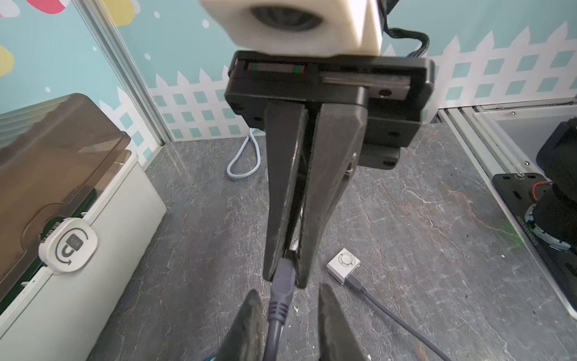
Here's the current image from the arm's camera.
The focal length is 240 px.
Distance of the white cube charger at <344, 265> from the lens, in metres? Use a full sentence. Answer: From the lens, the white cube charger at <344, 265> is about 0.334 metres away.
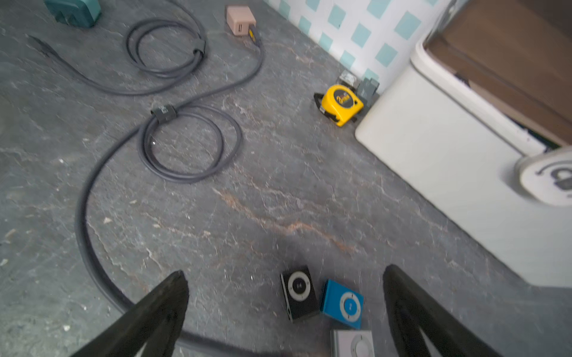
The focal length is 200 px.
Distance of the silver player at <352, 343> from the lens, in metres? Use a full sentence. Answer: From the lens, the silver player at <352, 343> is about 0.184 metres away.
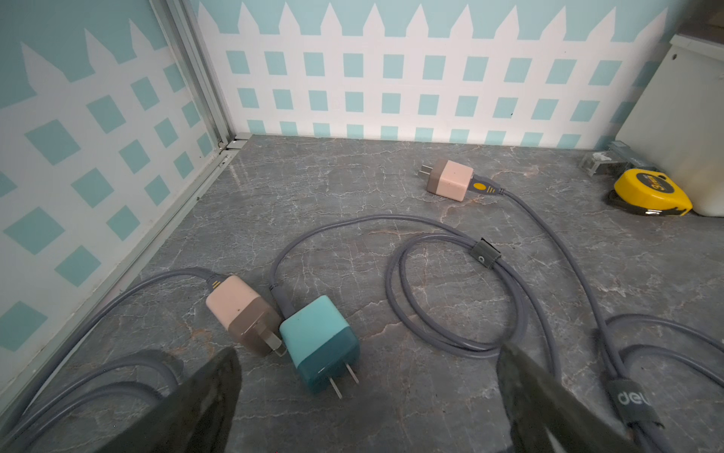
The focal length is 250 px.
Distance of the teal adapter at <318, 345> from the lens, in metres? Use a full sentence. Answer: From the lens, the teal adapter at <318, 345> is about 0.164 metres away.
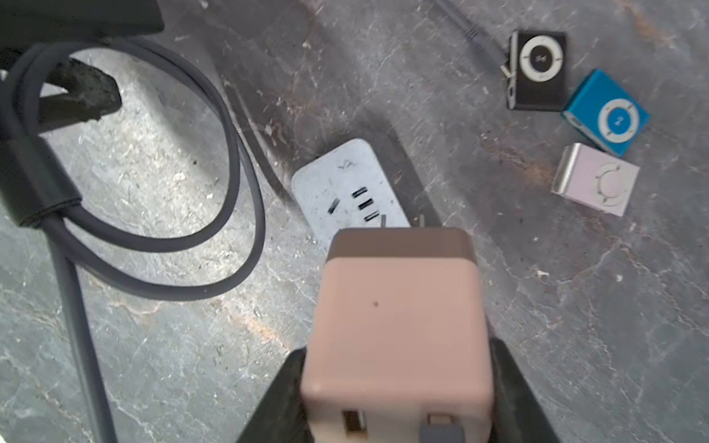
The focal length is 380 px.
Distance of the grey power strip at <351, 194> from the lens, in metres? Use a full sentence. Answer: From the lens, the grey power strip at <351, 194> is about 0.190 metres away.
